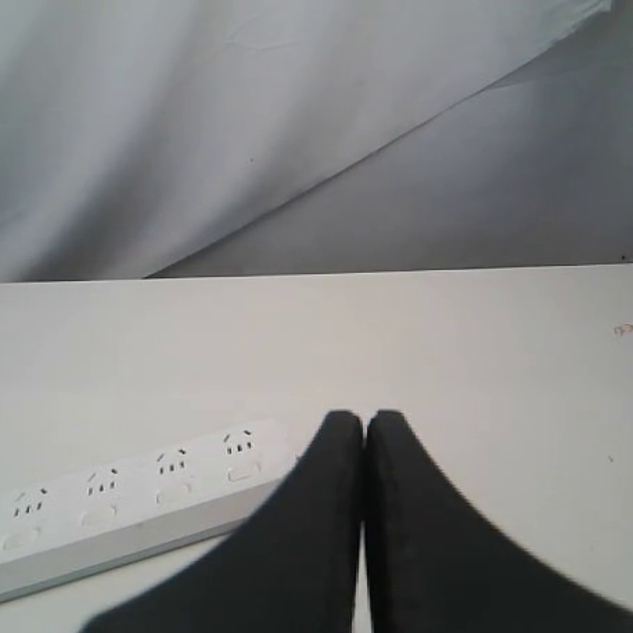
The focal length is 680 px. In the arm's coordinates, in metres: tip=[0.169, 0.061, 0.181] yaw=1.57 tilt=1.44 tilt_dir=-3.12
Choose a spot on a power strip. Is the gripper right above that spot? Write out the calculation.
Power strip: at (94, 520)
Where the gripper would land: below the picture
Error right in the picture ≈ -0.176 m
Error up in the picture ≈ 0.202 m
Picture right, in the arm's axes = (cos(yaw), sin(yaw)) = (cos(1.57), sin(1.57)) = (0.001, 1.000)
Picture up, in the arm's axes = (-sin(yaw), cos(yaw)) = (-1.000, 0.001)
Move = error right × picture right + error up × picture up = -0.176 × (0.001, 1.000) + 0.202 × (-1.000, 0.001) = (-0.202, -0.176) m
Goal = tip + move = (0.169, 0.061) + (-0.202, -0.176) = (-0.033, -0.115) m
Distance to move = √((-0.202)² + (-0.176)²) = 0.268 m
Lined up (within 0.02 m)? 0.268 ≥ 0.02, so no
